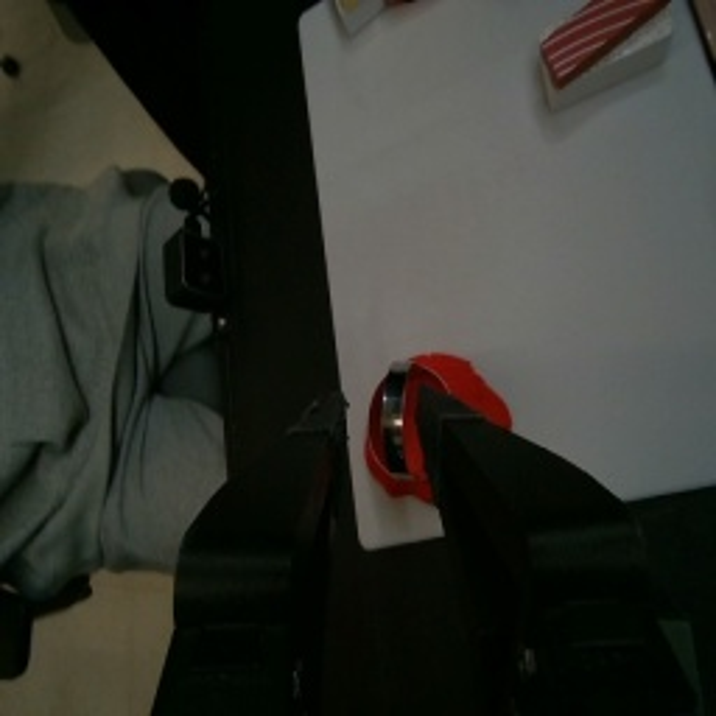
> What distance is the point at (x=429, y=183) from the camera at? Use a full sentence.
In camera coordinates, the point at (x=429, y=183) has a depth of 12.9 in.
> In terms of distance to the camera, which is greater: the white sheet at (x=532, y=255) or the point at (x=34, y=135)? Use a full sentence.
Seen from the camera, of the white sheet at (x=532, y=255) and the point at (x=34, y=135) the further one is the point at (x=34, y=135).
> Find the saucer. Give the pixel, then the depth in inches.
I can't spot any saucer.
